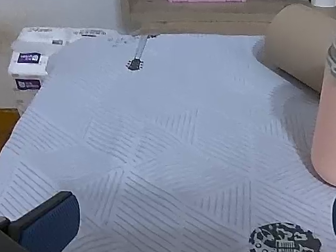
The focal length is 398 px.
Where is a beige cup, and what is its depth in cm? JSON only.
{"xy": [302, 47], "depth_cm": 39.0}
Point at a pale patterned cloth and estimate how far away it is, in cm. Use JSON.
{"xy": [175, 147], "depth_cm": 34.6}
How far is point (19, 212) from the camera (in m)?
0.280
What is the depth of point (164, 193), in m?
0.301
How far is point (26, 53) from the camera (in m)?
0.952
